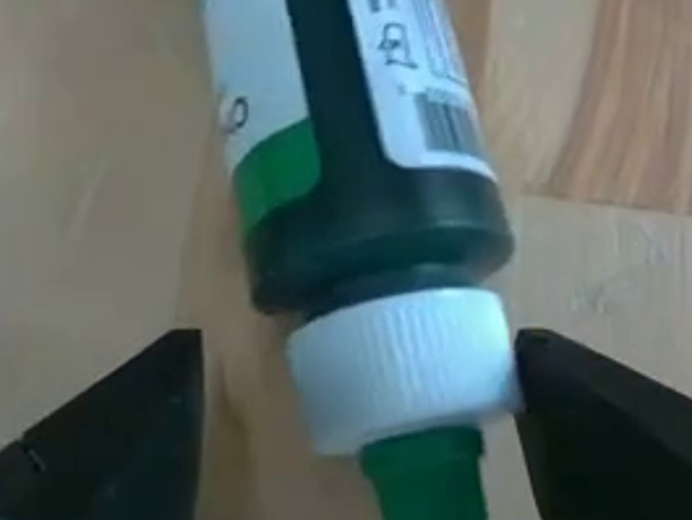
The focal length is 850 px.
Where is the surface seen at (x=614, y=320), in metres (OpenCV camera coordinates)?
(0.039, 0.009, 0.127)

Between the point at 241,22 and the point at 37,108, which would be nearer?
the point at 241,22

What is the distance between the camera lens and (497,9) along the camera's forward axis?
5.73 inches

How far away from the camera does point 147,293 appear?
0.418 feet

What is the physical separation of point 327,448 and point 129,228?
52 mm

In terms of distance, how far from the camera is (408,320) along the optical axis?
9.7 centimetres

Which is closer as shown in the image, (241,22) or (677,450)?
(677,450)

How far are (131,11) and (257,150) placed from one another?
0.057 m

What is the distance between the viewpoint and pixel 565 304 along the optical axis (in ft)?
0.420

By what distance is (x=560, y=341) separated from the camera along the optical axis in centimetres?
10.7

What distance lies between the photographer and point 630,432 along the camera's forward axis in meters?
0.084

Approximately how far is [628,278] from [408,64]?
5.1 cm

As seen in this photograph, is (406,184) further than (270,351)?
No

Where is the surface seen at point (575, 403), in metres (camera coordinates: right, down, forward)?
(0.025, 0.016, 0.096)

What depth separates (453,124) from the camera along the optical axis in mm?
103

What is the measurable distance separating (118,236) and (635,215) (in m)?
0.080

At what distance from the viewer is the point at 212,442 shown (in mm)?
120

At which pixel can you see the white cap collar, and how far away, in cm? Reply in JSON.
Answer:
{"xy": [411, 364], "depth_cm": 9.6}
